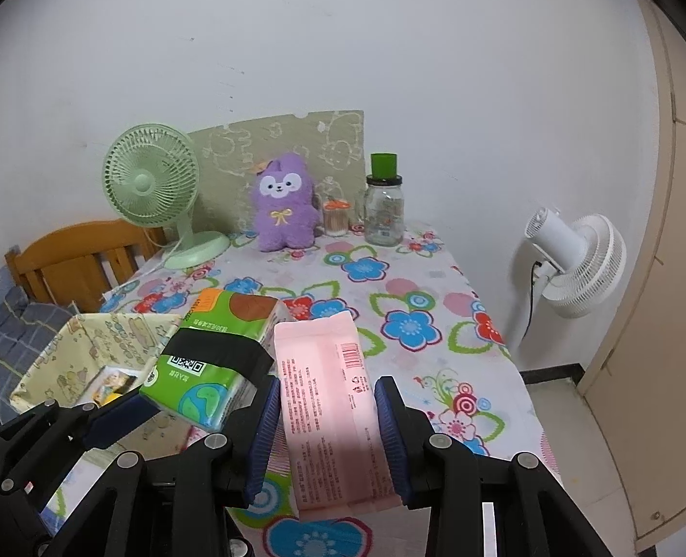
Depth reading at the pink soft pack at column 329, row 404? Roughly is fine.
Around 111 mm
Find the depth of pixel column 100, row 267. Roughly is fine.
Around 764 mm
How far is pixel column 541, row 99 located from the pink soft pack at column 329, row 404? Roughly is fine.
Around 882 mm
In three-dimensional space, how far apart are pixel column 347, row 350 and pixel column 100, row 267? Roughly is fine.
Around 1037 mm
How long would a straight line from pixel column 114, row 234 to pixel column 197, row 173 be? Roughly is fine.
Around 446 mm
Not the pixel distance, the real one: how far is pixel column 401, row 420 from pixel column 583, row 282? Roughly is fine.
Around 693 mm
